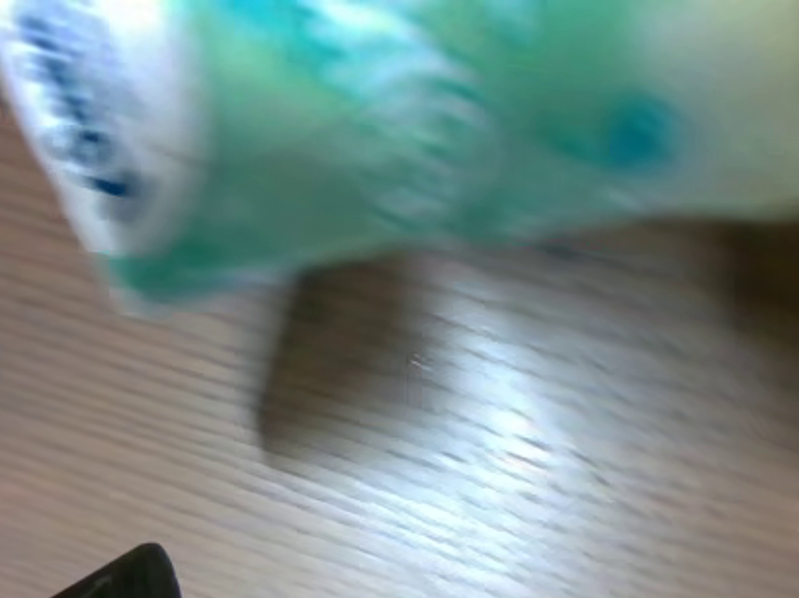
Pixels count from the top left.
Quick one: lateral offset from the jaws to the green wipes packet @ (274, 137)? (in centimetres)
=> Left by 1.7 cm.
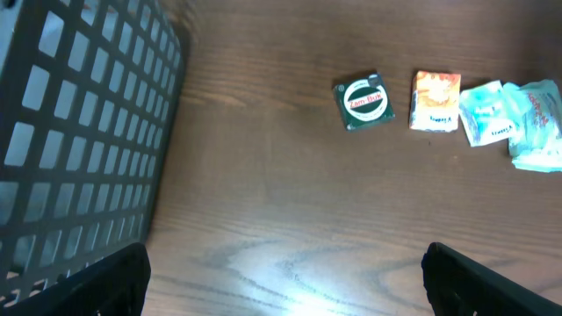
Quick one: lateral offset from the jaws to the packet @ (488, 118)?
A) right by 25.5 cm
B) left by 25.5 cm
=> A) right by 25.5 cm
